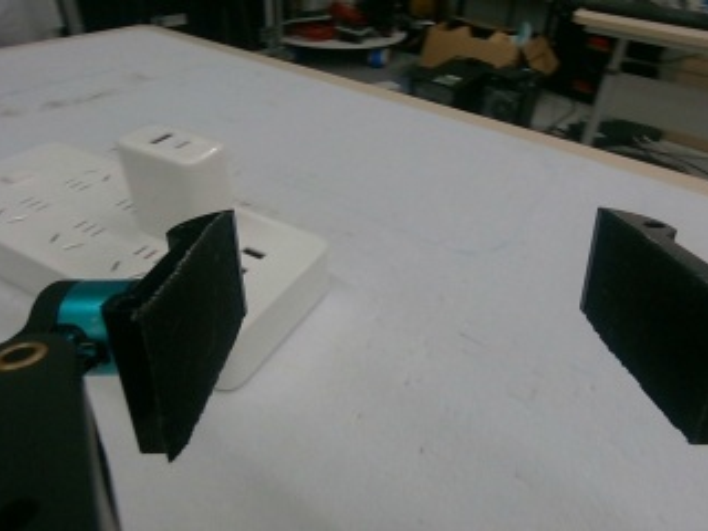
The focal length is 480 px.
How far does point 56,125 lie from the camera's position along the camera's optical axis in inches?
16.24

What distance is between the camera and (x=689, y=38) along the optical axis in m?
1.107

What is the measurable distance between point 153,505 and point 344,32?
3136 millimetres

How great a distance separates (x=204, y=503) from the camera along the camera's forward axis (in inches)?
6.77

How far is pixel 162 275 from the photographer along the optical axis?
79mm

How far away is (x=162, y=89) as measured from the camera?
0.491 metres

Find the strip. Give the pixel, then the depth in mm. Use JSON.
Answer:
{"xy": [40, 217], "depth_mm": 253}

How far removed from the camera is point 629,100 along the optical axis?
1.640m

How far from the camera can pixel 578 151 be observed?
43.0 centimetres

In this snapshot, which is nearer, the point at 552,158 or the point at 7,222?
the point at 7,222

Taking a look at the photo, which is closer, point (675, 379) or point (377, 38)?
point (675, 379)

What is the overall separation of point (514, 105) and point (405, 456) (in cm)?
167.7

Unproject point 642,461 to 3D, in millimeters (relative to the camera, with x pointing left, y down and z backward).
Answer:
(-118, 80, -190)

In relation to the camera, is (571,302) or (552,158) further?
(552,158)

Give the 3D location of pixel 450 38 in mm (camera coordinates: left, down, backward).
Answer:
(-485, -1139, -2382)

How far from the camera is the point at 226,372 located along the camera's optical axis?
0.667ft

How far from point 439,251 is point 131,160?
17.6 cm

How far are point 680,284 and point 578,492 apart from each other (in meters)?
0.138
